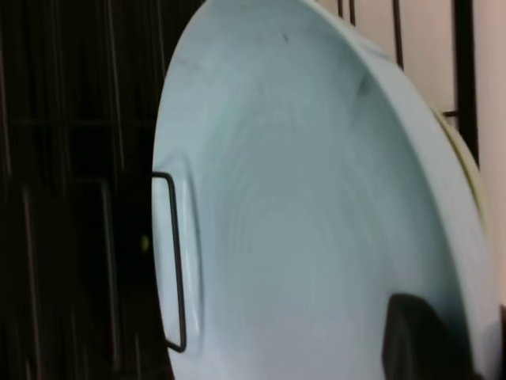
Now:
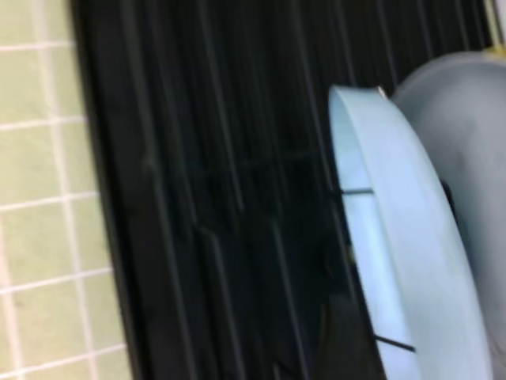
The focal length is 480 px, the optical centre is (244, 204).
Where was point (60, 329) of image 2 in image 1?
out of view
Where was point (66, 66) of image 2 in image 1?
out of view
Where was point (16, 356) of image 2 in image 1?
out of view
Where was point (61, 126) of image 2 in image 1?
out of view
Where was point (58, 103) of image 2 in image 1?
out of view
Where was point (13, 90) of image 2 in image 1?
out of view
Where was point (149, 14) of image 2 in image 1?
out of view
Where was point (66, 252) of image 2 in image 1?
out of view
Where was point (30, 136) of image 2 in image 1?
out of view
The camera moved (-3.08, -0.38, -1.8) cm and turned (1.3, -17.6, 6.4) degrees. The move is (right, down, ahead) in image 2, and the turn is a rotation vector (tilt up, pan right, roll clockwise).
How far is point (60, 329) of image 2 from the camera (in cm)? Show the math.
Match in image 1: out of view, so can't triangulate
Depth by eye: about 28.5 cm
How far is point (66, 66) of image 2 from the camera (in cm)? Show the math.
Match in image 1: out of view, so can't triangulate
Depth by eye: about 29.7 cm
